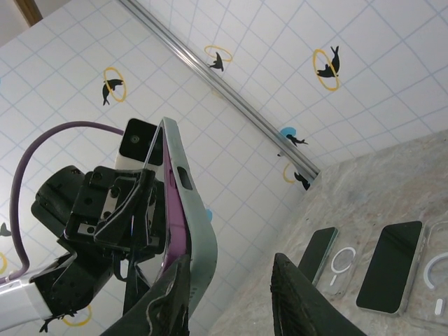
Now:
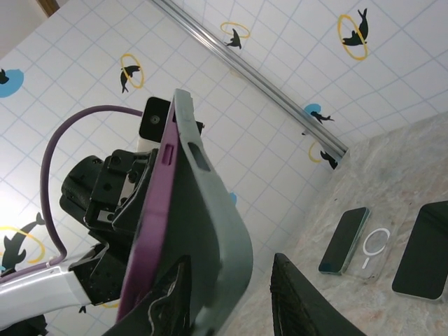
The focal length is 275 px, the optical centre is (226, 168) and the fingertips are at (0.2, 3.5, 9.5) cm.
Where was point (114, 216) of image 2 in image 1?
[96, 229]
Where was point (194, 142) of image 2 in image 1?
[182, 166]
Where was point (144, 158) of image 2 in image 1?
[128, 176]
